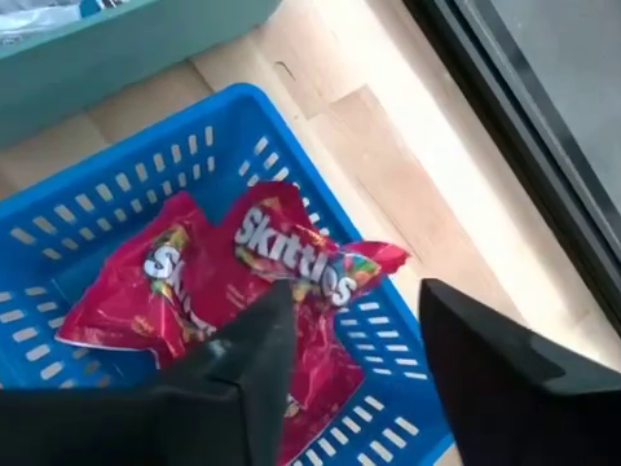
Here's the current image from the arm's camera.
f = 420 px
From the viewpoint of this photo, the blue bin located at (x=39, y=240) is 15 centimeters away.
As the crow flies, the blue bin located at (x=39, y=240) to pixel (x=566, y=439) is 16 centimeters.
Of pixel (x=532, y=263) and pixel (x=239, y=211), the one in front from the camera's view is pixel (x=239, y=211).
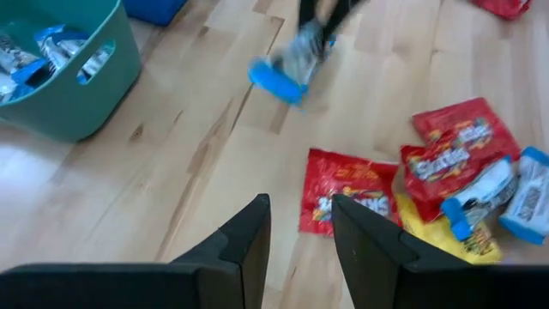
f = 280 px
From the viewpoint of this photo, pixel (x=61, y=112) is 21 centimeters away.
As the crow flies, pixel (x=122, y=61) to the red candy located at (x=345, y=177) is 22 centimeters.
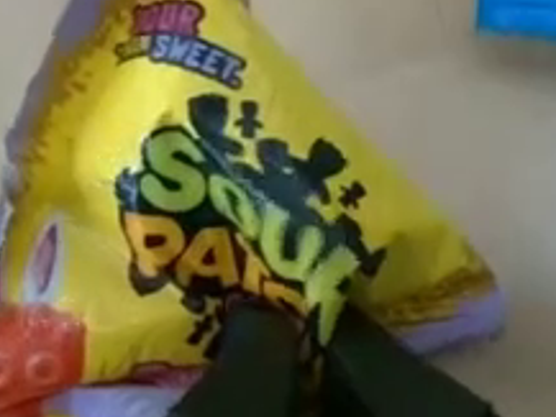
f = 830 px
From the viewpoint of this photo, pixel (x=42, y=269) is 10 centimeters away.
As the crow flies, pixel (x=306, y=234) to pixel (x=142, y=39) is 3 centimeters.
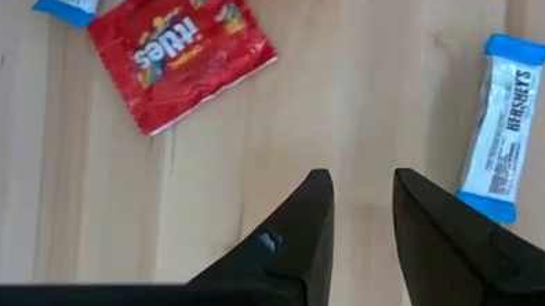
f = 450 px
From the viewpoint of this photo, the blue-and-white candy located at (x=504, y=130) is 21 centimeters away.
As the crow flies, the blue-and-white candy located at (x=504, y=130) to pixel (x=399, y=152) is 5 centimeters.
